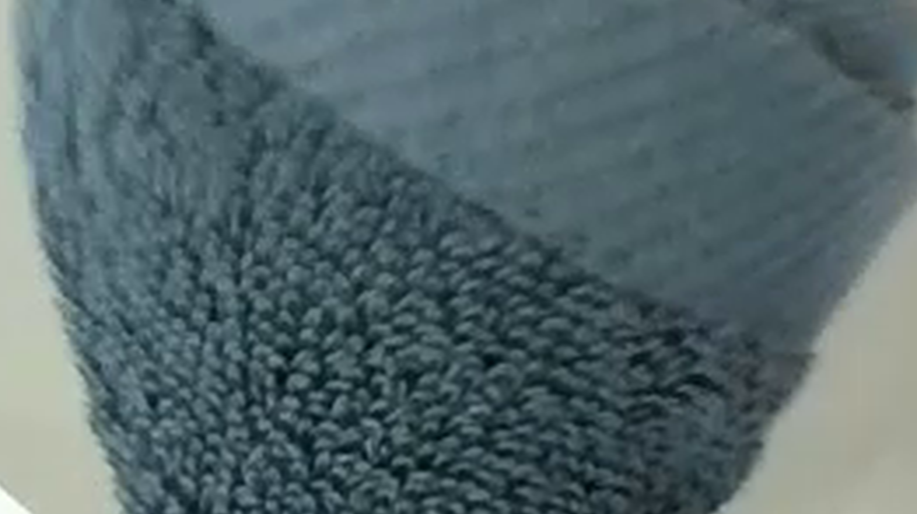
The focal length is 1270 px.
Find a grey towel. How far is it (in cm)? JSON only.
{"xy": [474, 78], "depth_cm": 8.5}
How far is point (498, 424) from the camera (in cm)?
8.7
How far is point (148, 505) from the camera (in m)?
0.096
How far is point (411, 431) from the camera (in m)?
0.088
